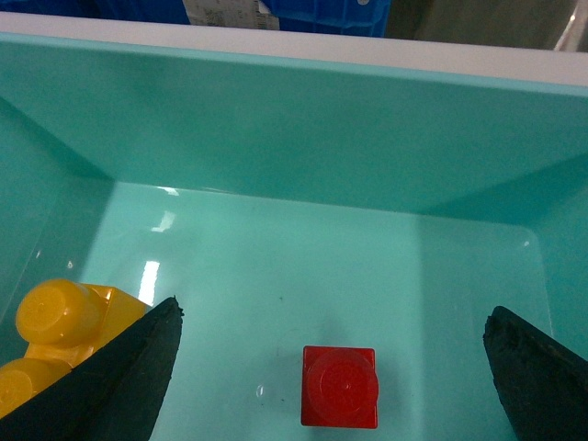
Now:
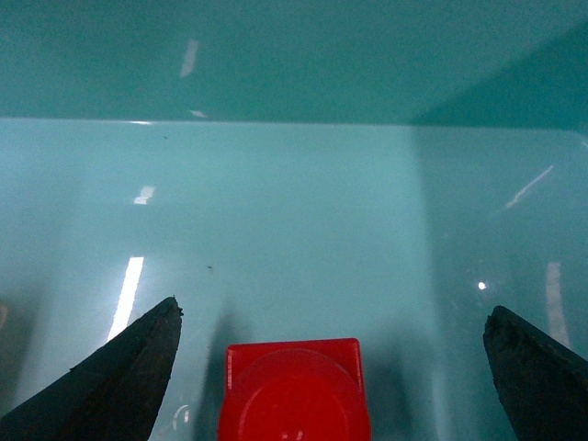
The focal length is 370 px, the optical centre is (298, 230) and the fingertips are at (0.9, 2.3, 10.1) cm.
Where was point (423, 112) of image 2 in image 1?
[426, 207]
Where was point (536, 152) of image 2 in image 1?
[498, 238]
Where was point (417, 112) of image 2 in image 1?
[422, 206]
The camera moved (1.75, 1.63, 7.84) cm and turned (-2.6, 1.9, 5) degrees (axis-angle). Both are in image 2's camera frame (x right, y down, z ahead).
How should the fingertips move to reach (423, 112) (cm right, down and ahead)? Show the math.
In image 1: (426, 207)
Lens distortion: small
With the camera's turn undone = (426, 207) rotated by (2.6, -1.9, -5) degrees = (410, 180)
Disparity in y = 180 - 112 = 68 px
Pixels from centre = 180 - 230 = -50 px
Depth = (focal length * move down - pixels from centre * move ahead) / disparity = (370 * 1.63 - (-50) * 7.84) / 68 = (603.1 - (-392)) / 68 = 995.1 / 68 = 14.6 cm
Right of the camera = (x - centre x) * depth / focal length = (423 - 298) * 14.6 / 370 = 4.9 cm
Down from the camera = (y - centre y) * depth / focal length = (112 - 230) * 14.6 / 370 = -4.7 cm
From the fingertips = (right, down, depth) - fingertips = (4.9, -4.7, 14.6) - (0.9, 2.3, 10.1) = (4.0, -7.0, 4.5) cm
Between the fingers? no
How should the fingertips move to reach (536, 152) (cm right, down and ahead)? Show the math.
In image 1: (498, 238)
Lens distortion: small
With the camera's turn undone = (498, 238) rotated by (2.6, -1.9, -5) degrees = (482, 205)
Disparity in x = 482 - 536 = -54 px
Pixels from centre = 482 - 298 = 184 px
Depth = (focal length * move right - pixels from centre * move ahead) / disparity = (370 * 1.75 - 184 * 7.84) / (-54) = (647.5 - 1442.56) / (-54) = -795.06 / (-54) = 14.7 cm
Right of the camera = (x - centre x) * depth / focal length = (536 - 298) * 14.7 / 370 = 9.5 cm
Down from the camera = (y - centre y) * depth / focal length = (152 - 230) * 14.7 / 370 = -3.1 cm
From the fingertips = (right, down, depth) - fingertips = (9.5, -3.1, 14.7) - (0.9, 2.3, 10.1) = (8.6, -5.4, 4.6) cm
Between the fingers? no
